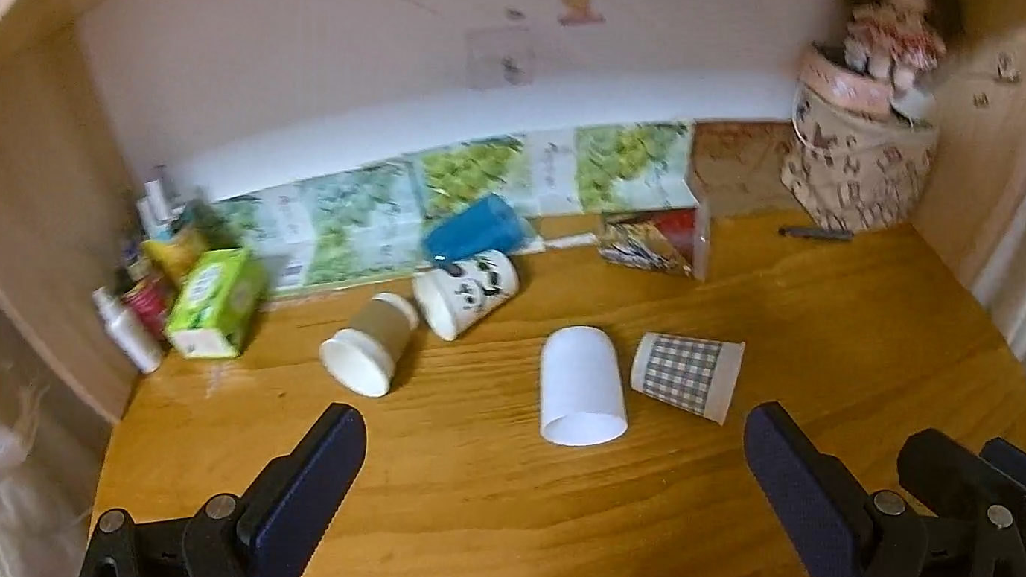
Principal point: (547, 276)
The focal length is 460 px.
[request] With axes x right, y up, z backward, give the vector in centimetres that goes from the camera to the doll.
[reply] [42.7, 33.1, -37.8]
